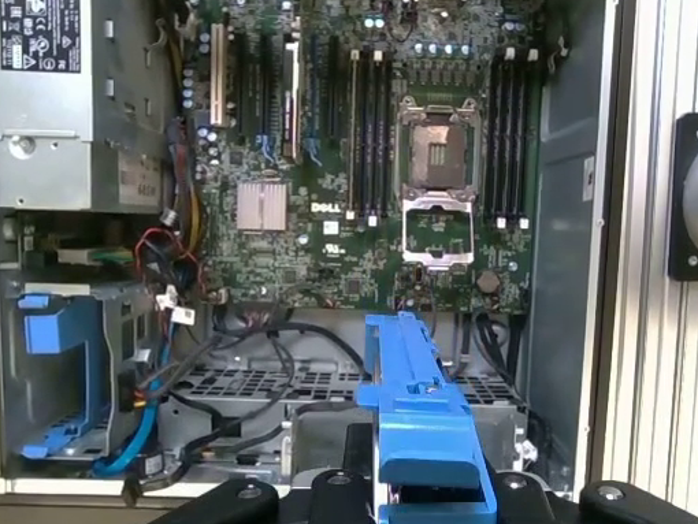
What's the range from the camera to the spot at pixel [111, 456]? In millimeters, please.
approximately 381 mm
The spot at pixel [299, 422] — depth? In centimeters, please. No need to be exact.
approximately 40 cm
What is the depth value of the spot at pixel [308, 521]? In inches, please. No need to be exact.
approximately 4 in
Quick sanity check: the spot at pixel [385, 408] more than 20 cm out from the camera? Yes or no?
no
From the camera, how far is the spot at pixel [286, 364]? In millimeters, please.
approximately 526 mm
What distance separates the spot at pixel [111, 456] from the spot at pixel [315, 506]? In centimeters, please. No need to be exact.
approximately 34 cm
